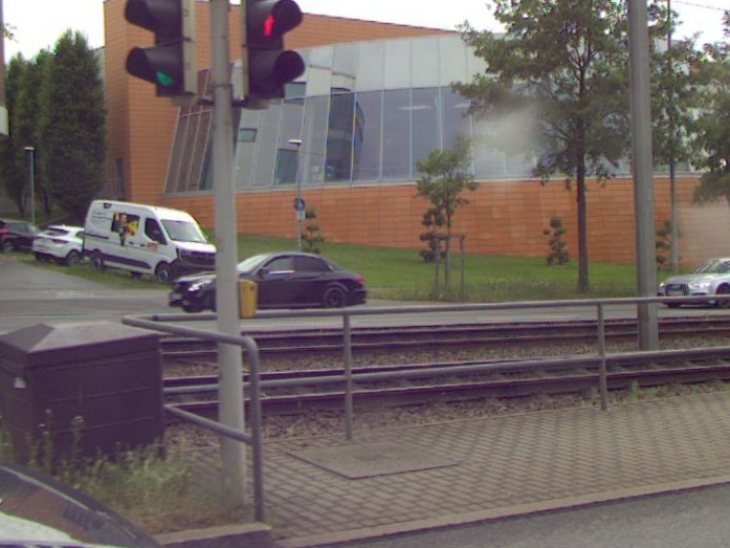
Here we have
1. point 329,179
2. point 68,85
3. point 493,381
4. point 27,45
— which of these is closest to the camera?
point 493,381

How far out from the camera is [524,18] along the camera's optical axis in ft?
110

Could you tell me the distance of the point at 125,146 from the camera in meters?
59.4

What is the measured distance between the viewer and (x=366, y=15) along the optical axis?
232 ft

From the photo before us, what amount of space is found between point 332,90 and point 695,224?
19.7 meters

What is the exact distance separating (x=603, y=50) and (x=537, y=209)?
17881mm

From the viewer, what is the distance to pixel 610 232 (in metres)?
51.0

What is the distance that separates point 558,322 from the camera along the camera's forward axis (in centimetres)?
1798

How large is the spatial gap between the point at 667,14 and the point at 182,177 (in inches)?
1212

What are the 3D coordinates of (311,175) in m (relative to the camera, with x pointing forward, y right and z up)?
(52.36, -2.77, 4.84)

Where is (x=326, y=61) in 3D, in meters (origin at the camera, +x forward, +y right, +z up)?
(53.19, -2.05, 10.65)

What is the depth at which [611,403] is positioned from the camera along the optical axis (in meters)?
8.94

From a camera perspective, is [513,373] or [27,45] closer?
[513,373]

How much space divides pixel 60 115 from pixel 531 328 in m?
46.5

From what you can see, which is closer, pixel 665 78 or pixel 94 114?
pixel 665 78

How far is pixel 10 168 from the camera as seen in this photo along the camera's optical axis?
64.2m

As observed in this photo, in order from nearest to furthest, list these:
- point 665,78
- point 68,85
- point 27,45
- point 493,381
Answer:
1. point 493,381
2. point 665,78
3. point 68,85
4. point 27,45

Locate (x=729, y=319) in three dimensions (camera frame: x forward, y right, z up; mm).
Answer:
(18022, 6160, -715)

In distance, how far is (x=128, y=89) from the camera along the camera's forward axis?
5915 cm

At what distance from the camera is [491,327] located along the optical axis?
1688 cm

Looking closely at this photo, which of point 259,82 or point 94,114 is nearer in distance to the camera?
point 259,82

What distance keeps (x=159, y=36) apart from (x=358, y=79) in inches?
1892

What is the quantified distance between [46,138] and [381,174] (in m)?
19.4
